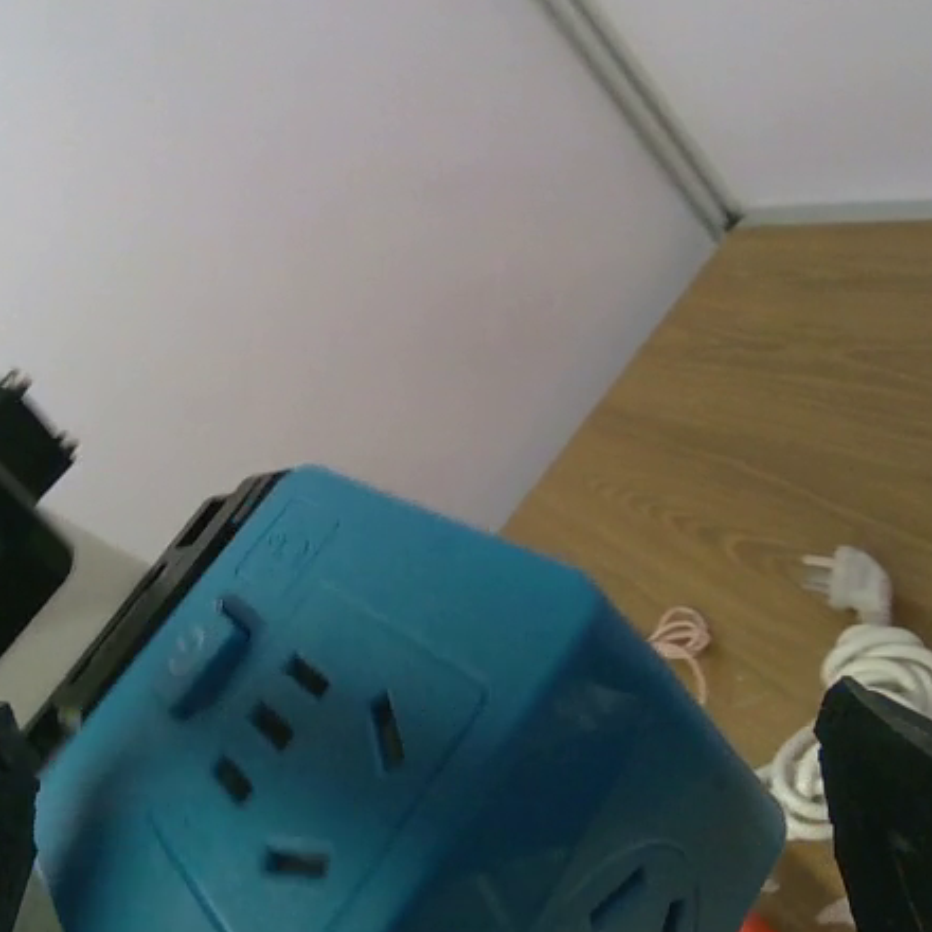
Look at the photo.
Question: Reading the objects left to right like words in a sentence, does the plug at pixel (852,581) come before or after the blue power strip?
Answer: after

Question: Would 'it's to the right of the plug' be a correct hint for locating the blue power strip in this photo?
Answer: no

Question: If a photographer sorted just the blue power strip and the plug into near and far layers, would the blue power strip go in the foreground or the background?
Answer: the foreground

